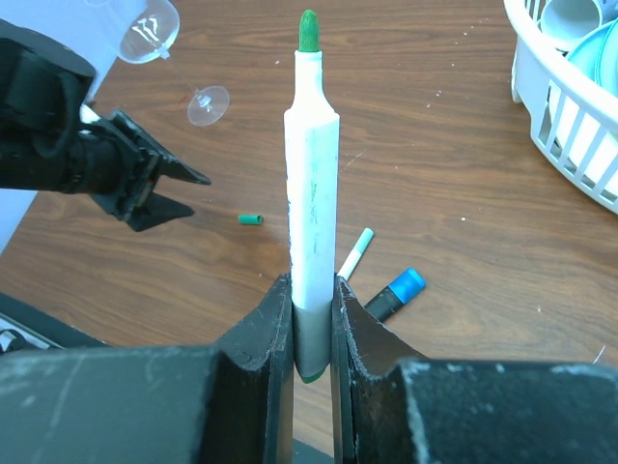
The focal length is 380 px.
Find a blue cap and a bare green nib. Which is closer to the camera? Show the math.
Blue cap: pixel (408, 284), depth: about 40.6 cm
Bare green nib: pixel (310, 28), depth: about 7.8 cm
Comparison: 7.8 < 40.6
Closer to the camera: bare green nib
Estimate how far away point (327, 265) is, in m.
0.11
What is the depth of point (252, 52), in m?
0.64
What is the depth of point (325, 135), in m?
0.09
